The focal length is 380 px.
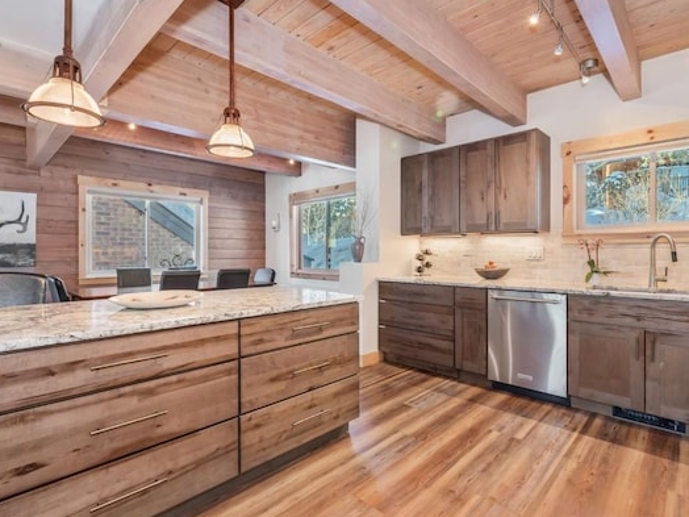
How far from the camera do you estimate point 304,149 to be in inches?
160

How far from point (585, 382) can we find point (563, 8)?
252 cm

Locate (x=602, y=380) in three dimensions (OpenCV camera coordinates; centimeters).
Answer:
(183, 86, 261)

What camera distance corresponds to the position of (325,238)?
5731mm

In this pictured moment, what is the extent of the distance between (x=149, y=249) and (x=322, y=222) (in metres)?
2.45

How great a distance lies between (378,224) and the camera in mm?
3993

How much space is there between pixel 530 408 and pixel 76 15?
157 inches

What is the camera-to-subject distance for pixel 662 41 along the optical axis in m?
2.68

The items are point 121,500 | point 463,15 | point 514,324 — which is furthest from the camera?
point 514,324

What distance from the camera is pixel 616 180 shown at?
10.3 feet

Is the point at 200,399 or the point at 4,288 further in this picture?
the point at 4,288

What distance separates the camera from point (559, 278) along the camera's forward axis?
133 inches

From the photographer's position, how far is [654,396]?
2.40 metres

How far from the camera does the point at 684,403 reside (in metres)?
2.29

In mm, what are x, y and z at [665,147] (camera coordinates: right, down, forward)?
(2531, -869, 2877)

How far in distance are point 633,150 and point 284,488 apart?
3526mm

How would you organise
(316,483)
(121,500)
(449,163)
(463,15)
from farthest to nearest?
(449,163) > (463,15) > (316,483) > (121,500)

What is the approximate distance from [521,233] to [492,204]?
1.30 ft

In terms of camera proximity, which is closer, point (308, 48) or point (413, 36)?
point (413, 36)

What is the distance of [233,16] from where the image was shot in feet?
7.60

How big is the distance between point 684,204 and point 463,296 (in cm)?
182

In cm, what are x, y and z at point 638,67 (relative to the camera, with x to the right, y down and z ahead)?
(232, -150, 290)

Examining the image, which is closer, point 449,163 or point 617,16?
point 617,16
